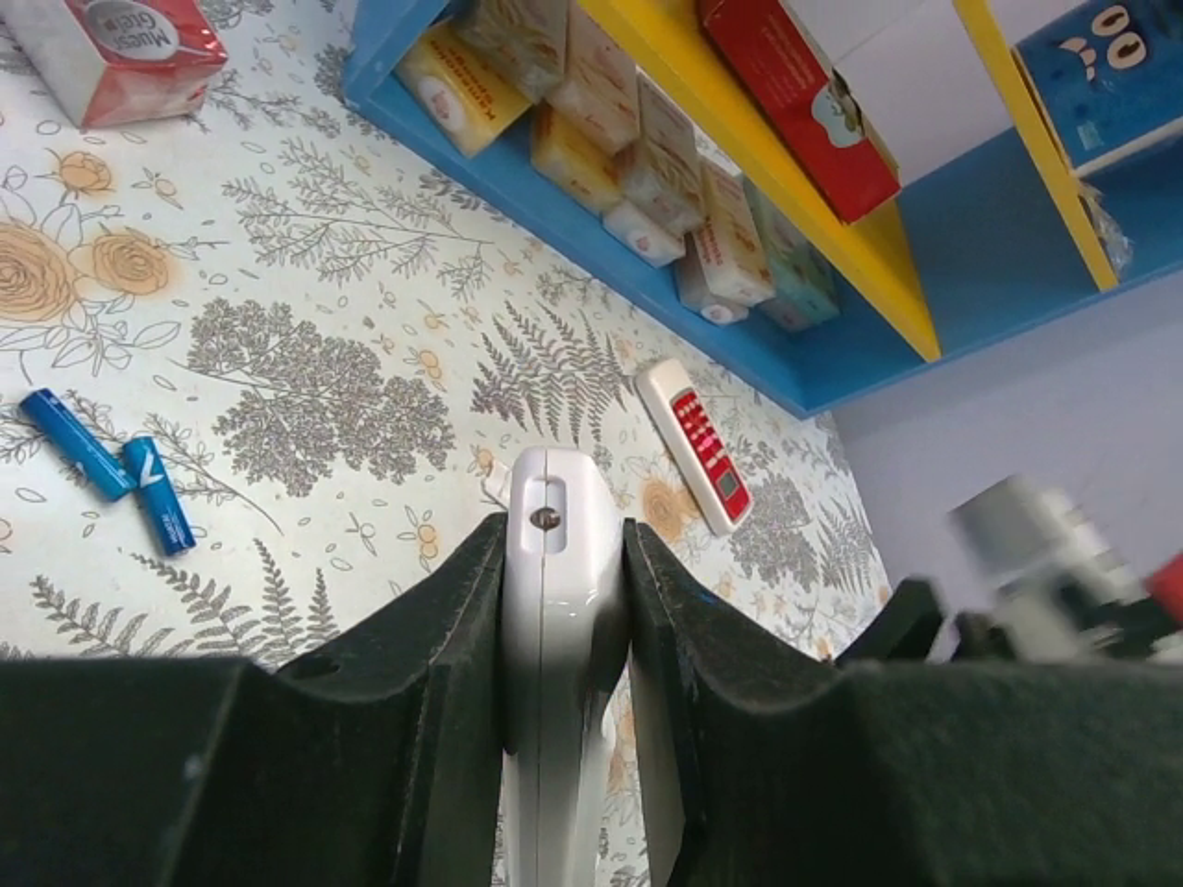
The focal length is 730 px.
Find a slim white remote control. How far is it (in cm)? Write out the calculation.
Position in the image: (668, 392)
Opposite edges: (653, 366), (738, 525)
Apparent span = sqrt((738 - 653)**2 + (525 - 366)**2) = 180 px
Actual span ~ 13.1 cm
Depth = focal length * actual span / apparent span = 730 * 13.1 / 180 = 53.1 cm
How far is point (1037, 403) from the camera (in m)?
0.71
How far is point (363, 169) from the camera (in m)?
0.39
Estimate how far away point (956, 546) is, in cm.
75.2
